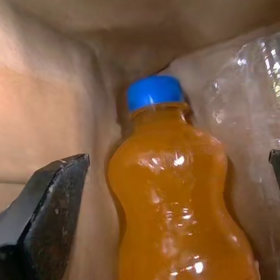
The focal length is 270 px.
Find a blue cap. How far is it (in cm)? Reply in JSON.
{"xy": [154, 92], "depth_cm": 12.9}
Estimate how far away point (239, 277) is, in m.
0.099
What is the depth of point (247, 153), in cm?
12.7
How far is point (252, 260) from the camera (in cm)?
10.8
